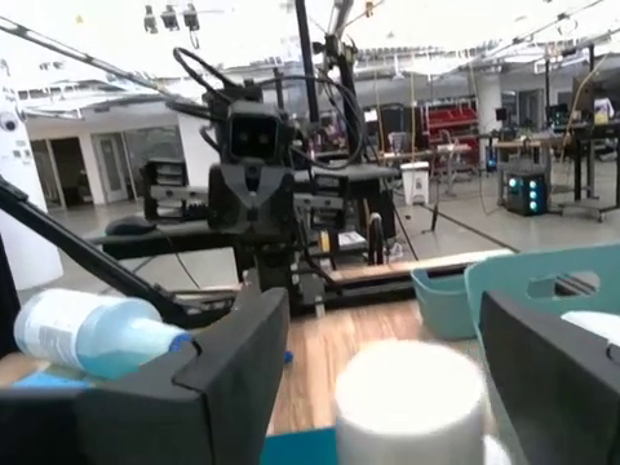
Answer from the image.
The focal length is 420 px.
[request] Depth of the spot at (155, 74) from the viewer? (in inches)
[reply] 195.1
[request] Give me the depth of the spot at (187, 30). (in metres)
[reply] 4.836
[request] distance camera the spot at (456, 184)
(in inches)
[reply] 220.7
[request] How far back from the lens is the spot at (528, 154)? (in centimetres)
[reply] 503.7
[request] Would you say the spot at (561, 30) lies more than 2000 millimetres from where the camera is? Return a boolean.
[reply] true
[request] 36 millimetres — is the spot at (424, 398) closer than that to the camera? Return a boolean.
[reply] false
